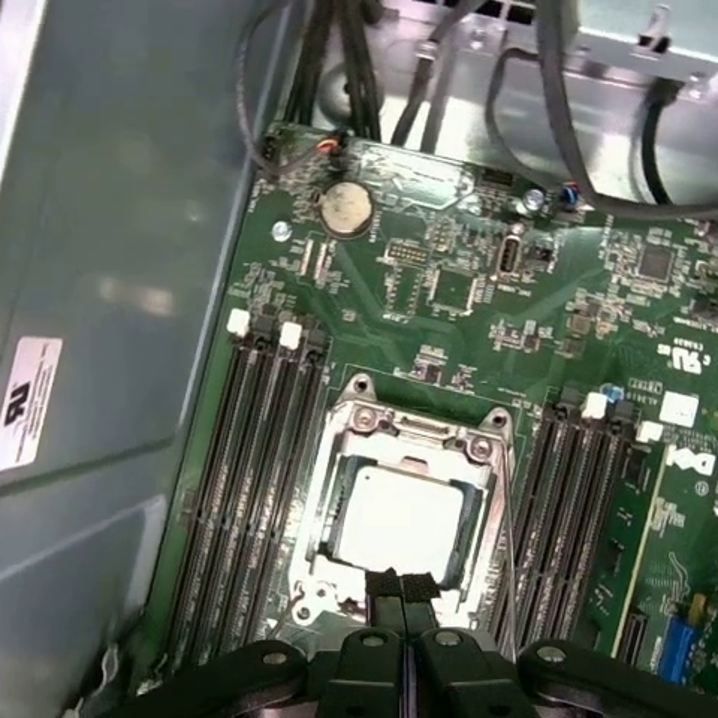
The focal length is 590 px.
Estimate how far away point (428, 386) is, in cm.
23.4
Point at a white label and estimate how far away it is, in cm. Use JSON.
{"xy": [36, 355], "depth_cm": 13.0}
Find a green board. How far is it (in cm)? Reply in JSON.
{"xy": [455, 337], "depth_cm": 23.4}
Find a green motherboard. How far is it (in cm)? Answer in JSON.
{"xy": [431, 280], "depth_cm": 23.5}
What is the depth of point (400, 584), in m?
0.143
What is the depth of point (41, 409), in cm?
13.7
